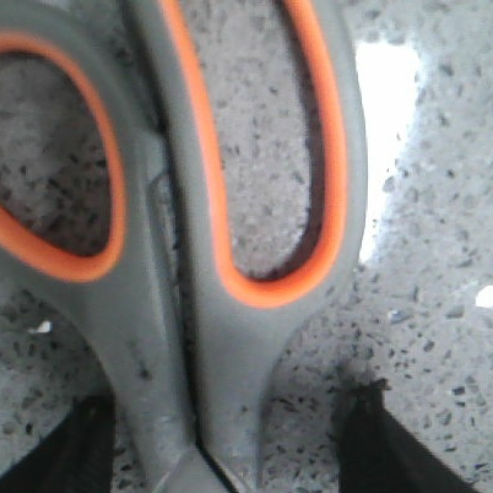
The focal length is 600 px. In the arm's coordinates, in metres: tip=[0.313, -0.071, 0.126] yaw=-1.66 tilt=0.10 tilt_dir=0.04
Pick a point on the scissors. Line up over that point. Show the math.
Scissors: pixel (198, 447)
Going straight down, the gripper lands at: (228, 441)
Error right in the picture ~ -0.006 m
Error up in the picture ~ -0.002 m
Picture right, in the arm's axes = (cos(yaw), sin(yaw)) = (cos(-1.66), sin(-1.66)) = (-0.089, -0.996)
Picture up, in the arm's axes = (-sin(yaw), cos(yaw)) = (0.996, -0.089)
Move = error right * picture right + error up * picture up = -0.006 * (-0.089, -0.996) + (-0.002) * (0.996, -0.089) = (-0.001, 0.006) m
Goal = tip + move = (0.313, -0.071) + (-0.001, 0.006) = (0.312, -0.065) m
Length of the move = sqrt((-0.001)**2 + 0.006**2) = 0.006 m
Lined up to begin with (within 0.02 m)? 0.006 < 0.02, so yes
